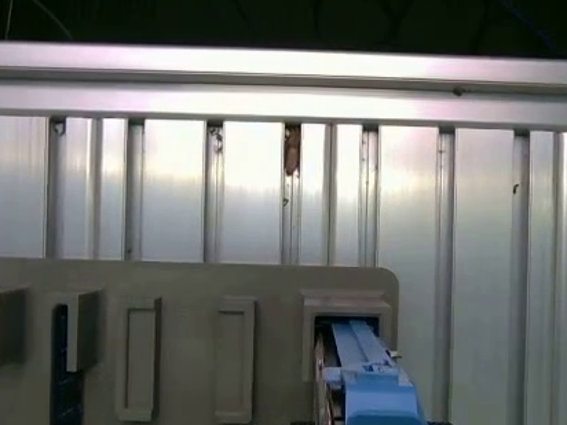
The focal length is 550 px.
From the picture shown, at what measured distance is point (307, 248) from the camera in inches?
11.01

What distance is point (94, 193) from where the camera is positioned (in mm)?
289

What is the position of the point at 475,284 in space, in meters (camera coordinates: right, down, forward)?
(0.100, 0.037, 0.275)

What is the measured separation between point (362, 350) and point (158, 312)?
0.122 metres

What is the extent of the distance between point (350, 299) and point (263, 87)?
0.119 metres

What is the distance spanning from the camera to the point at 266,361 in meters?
0.267

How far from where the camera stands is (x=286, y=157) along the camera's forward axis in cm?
28.6

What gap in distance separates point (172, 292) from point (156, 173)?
0.061m

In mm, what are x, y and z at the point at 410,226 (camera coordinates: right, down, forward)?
(66, 7, 278)

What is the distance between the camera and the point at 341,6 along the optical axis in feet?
3.629

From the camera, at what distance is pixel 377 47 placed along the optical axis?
1098 millimetres

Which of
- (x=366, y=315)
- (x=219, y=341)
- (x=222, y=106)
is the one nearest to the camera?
(x=366, y=315)

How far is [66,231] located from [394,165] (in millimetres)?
171

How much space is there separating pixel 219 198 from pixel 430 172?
110 mm

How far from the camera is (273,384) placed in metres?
0.266

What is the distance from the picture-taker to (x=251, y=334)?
0.858 ft

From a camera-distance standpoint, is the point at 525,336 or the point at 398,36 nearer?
the point at 525,336

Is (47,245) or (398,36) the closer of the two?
(47,245)

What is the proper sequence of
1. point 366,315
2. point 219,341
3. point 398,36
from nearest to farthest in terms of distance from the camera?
point 366,315 < point 219,341 < point 398,36

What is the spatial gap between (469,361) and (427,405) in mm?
32

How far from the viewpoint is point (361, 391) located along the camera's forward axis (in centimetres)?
13.8

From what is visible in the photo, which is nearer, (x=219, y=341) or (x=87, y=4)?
(x=219, y=341)

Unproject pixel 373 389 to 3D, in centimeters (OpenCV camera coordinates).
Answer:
(2.3, 4.6, 13.8)
